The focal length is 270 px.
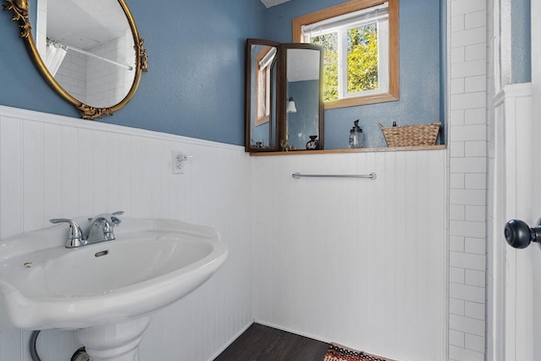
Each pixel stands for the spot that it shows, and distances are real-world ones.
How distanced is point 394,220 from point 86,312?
60.6 inches

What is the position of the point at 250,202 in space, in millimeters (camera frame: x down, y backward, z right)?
(163, -1981, -154)

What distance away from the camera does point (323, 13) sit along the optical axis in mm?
2161

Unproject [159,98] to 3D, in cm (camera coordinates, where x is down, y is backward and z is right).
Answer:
(-40, -129, -54)

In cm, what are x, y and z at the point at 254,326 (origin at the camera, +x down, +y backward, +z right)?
(106, -195, -12)

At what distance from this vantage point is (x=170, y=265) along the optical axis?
956 mm

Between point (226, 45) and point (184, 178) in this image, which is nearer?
point (184, 178)

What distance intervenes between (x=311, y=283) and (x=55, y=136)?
5.31 feet

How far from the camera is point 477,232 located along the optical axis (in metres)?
1.40

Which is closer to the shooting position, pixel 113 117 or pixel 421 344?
pixel 113 117

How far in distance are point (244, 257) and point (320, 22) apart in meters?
1.94

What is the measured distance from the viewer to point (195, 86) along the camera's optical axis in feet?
4.93

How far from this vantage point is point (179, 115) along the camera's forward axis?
54.7 inches

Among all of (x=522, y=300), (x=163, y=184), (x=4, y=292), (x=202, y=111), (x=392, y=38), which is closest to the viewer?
(x=4, y=292)

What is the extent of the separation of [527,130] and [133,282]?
4.01 ft

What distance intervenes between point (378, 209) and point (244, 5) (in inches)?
68.7

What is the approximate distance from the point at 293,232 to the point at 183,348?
3.08ft

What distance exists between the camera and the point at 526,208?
0.70 m

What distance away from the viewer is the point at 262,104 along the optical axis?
2.06 m

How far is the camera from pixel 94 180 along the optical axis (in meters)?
0.98

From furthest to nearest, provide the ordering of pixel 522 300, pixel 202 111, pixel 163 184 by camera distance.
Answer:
1. pixel 202 111
2. pixel 163 184
3. pixel 522 300

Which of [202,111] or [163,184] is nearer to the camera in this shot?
[163,184]

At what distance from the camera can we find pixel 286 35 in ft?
7.56
